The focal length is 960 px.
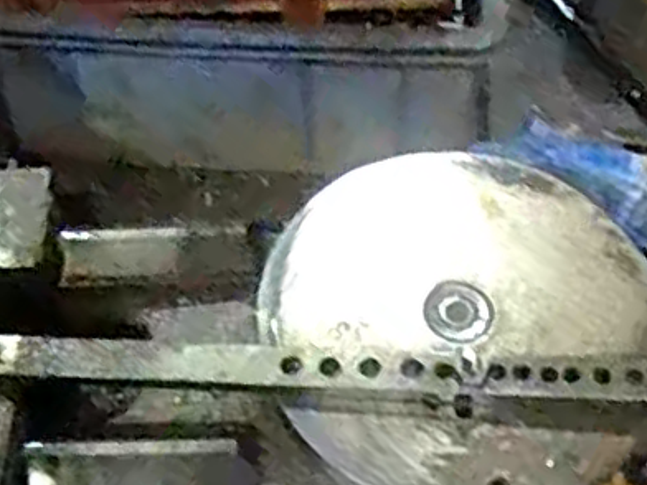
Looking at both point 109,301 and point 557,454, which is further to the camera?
point 109,301

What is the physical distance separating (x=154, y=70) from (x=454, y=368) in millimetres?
327

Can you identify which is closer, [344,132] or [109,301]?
[109,301]

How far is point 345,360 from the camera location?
0.440 m

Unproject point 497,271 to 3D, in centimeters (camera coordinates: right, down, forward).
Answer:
(8.6, 1.4, 48.2)

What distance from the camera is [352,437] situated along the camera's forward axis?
1.433 ft

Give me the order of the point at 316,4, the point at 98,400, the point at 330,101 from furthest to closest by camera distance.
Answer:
1. the point at 330,101
2. the point at 316,4
3. the point at 98,400

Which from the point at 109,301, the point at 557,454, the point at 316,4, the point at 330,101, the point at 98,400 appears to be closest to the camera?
the point at 557,454

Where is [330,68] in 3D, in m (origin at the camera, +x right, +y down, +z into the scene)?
(0.005, -0.116, 0.638)

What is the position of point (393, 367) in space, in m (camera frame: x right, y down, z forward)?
(0.032, 0.057, 0.442)

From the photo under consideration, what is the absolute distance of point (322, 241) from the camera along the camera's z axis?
488 millimetres

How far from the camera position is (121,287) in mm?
521

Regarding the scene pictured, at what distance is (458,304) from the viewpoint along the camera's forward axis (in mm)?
468

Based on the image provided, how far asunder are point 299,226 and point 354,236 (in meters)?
0.029

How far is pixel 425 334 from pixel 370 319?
0.027 meters

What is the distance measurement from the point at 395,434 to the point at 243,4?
0.288 metres

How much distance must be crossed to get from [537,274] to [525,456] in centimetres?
9.5

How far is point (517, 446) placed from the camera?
430 mm

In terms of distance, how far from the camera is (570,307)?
0.469 m

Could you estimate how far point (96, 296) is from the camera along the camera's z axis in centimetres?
52.0

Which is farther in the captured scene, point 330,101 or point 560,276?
point 330,101

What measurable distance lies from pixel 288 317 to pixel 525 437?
0.121 metres

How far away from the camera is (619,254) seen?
1.581 ft
